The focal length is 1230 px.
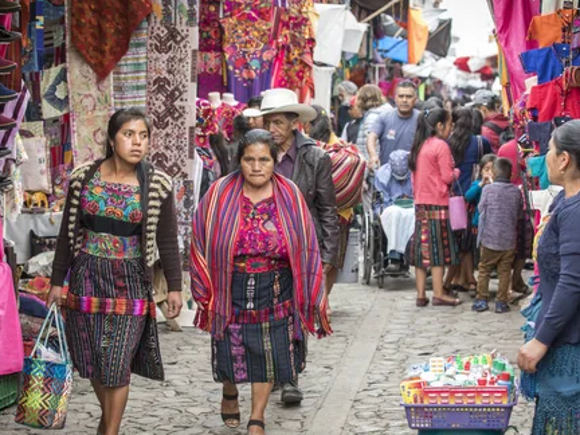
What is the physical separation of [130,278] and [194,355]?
3.38m

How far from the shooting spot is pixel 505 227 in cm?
1178

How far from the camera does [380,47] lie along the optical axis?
2919cm

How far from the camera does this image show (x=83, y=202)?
21.0 ft

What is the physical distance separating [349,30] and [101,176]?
1514cm

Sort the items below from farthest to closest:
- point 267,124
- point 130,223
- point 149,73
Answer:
point 149,73 → point 267,124 → point 130,223

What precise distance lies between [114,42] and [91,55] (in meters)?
0.25

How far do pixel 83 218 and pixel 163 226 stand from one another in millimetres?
433

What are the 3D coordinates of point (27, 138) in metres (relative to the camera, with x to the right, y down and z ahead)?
(-1.99, -0.60, 9.28)

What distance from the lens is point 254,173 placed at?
6892 mm

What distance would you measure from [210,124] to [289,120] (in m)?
3.31

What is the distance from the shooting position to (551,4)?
10101mm

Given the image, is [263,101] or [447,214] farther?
[447,214]

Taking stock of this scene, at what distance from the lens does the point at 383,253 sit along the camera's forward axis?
1374 centimetres

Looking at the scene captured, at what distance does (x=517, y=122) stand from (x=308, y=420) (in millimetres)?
4301

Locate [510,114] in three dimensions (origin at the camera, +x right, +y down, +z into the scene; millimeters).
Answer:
(2033, -945, 11362)

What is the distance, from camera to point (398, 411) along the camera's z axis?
25.5 feet

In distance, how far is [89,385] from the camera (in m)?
8.54

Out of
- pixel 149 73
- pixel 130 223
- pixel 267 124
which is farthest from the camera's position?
pixel 149 73

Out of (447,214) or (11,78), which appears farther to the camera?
(447,214)

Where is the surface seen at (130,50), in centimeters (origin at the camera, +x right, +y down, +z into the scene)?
(-137, -144, 1055)

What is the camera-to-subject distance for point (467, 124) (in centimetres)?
1325
